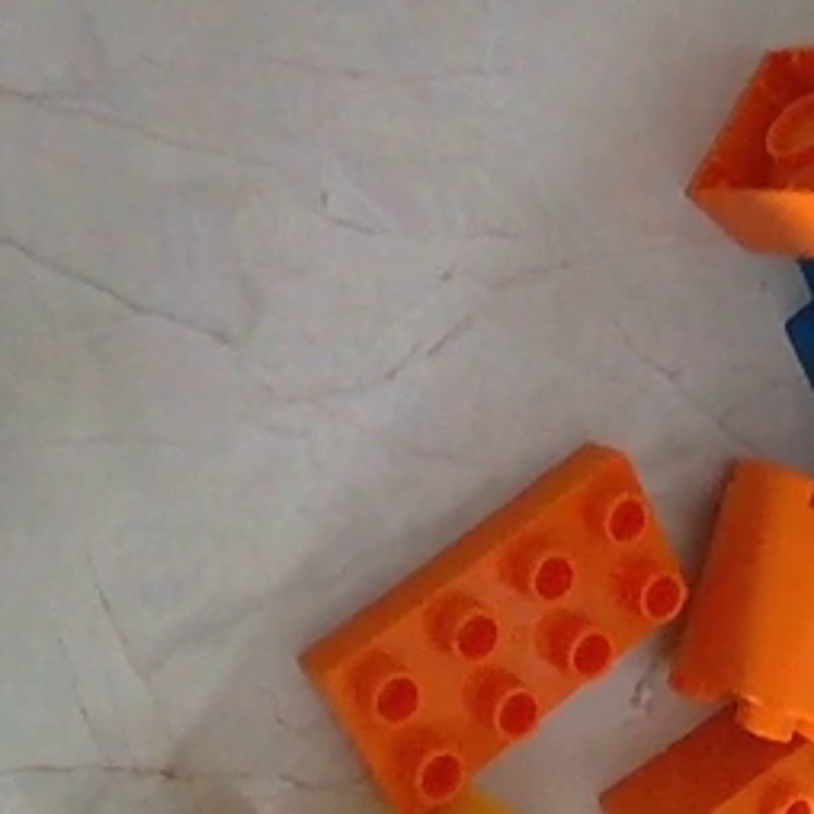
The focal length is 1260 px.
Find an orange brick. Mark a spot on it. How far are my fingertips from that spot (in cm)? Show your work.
Where the fingertips would meet: pixel (325, 810), depth ≈ 9.3 cm
Orange brick: pixel (443, 674), depth ≈ 20.0 cm
Forward = object depth - fingertip depth = 20.0 - 9.3 = 10.7 cm
Right of the fingertips ≈ 2.0 cm
Down from the fingertips ≈ 1.9 cm
Distance = √(forward² + right² + down²) = √(10.7² + 2.0² + 1.9²) = 11.0 cm
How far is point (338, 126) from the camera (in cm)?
19.3
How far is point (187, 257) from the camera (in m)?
0.185
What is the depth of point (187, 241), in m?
0.185
